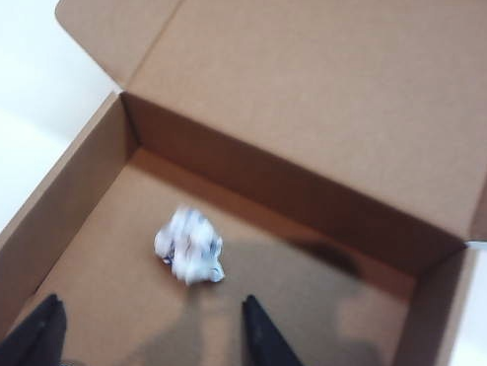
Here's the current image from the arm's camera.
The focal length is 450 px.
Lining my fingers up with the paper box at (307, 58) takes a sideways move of 6.8 cm to the right.
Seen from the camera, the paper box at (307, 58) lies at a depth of 25.9 cm.
